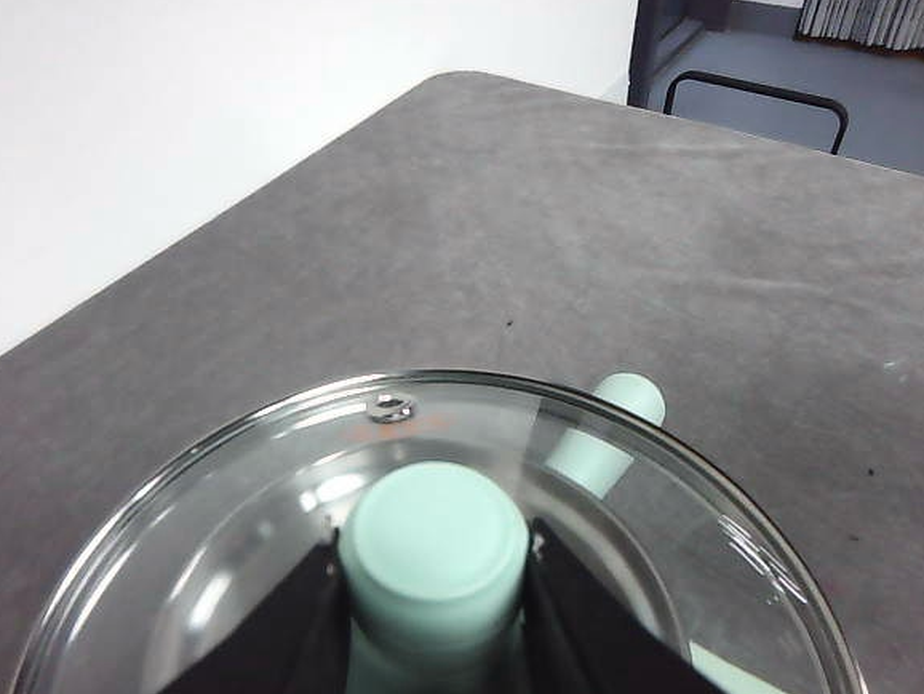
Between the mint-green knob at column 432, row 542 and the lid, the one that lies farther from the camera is the lid.
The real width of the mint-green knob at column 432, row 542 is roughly 2.9 cm.
